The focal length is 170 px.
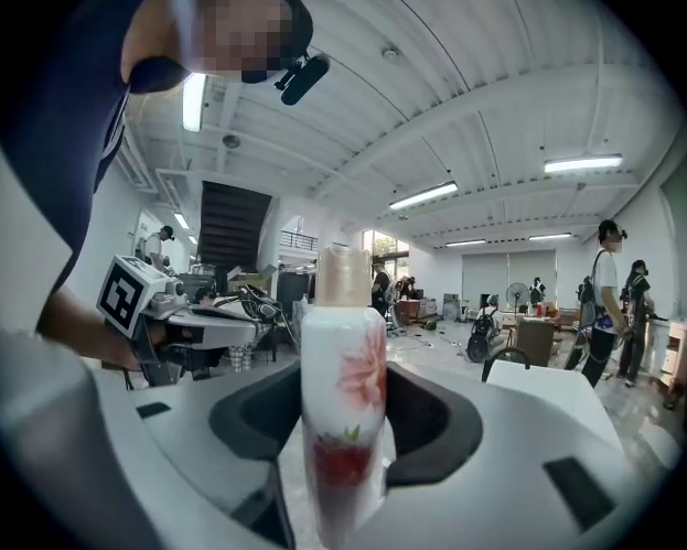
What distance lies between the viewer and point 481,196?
2386mm

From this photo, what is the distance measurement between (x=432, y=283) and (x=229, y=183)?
6.295 m

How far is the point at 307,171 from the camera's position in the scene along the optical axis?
2.449 meters

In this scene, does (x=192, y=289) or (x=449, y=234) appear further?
(x=449, y=234)

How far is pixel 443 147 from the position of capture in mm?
1670

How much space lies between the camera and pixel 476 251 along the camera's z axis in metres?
4.563

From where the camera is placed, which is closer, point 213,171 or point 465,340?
point 213,171

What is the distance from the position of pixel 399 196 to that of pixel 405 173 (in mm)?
731

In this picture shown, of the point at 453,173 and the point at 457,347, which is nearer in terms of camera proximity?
the point at 453,173

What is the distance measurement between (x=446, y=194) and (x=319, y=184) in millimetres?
2443

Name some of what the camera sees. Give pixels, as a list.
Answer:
- bottle (343, 401)

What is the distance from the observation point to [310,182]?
276.3cm

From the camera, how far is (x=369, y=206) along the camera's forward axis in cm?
363.3

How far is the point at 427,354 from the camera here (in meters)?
2.541

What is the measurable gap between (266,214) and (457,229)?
16.858ft

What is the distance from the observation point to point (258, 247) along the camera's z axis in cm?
373.0

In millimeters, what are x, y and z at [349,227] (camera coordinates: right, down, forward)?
(169, -1454, 4989)

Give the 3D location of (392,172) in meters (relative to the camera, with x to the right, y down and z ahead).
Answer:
(0.780, -1.657, 2.389)
